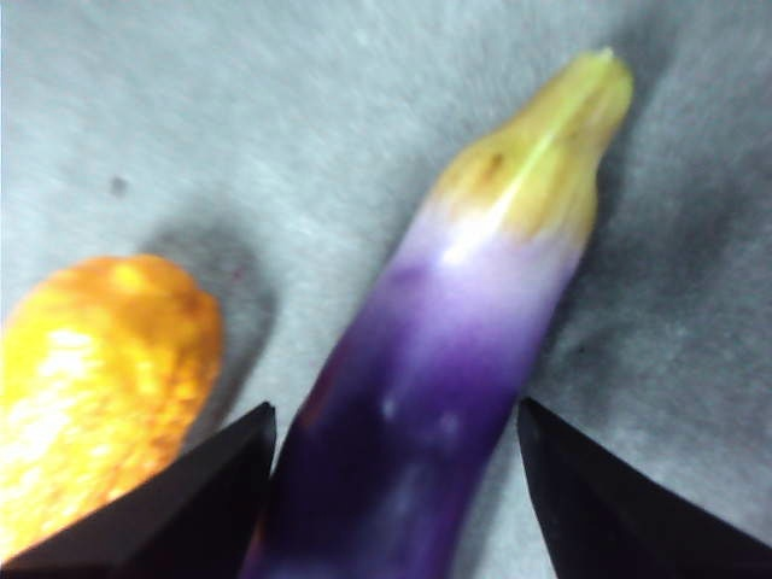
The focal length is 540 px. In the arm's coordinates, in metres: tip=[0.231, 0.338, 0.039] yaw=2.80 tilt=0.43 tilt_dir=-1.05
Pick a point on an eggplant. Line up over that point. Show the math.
Eggplant: at (422, 411)
Where the gripper would land: (399, 418)
Gap right in the image ≈ 0.012 m
Gap up in the image ≈ 0.011 m
Image right, in the arm's axes = (cos(yaw), sin(yaw)) = (cos(2.80), sin(2.80)) = (-0.942, 0.335)
Image up, in the arm's axes = (-sin(yaw), cos(yaw)) = (-0.335, -0.942)
Move = gap right × image right + gap up × image up = 0.012 × (-0.942, 0.335) + 0.011 × (-0.335, -0.942) = (-0.015, -0.006) m
Target = tip + move = (0.231, 0.338) + (-0.015, -0.006) = (0.216, 0.332) m
Length of the move = √((-0.015)² + (-0.006)²) = 0.016 m
Lined up before moving (within 0.02 m)? 0.016 < 0.02, so yes
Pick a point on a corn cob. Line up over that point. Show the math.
Corn cob: at (98, 399)
Where the gripper would land: (399, 418)
Gap right in the image ≈ -0.061 m
Gap up in the image ≈ 0.005 m
Image right, in the arm's axes = (cos(yaw), sin(yaw)) = (cos(2.80), sin(2.80)) = (-0.942, 0.335)
Image up, in the arm's axes = (-sin(yaw), cos(yaw)) = (-0.335, -0.942)
Move = gap right × image right + gap up × image up = -0.061 × (-0.942, 0.335) + 0.005 × (-0.335, -0.942) = (0.056, -0.025) m
Target = tip + move = (0.231, 0.338) + (0.056, -0.025) = (0.287, 0.313) m
Length of the move = √(0.056² + (-0.025)²) = 0.061 m
Lined up before moving (within 0.02 m)? 0.061 ≥ 0.02, so no
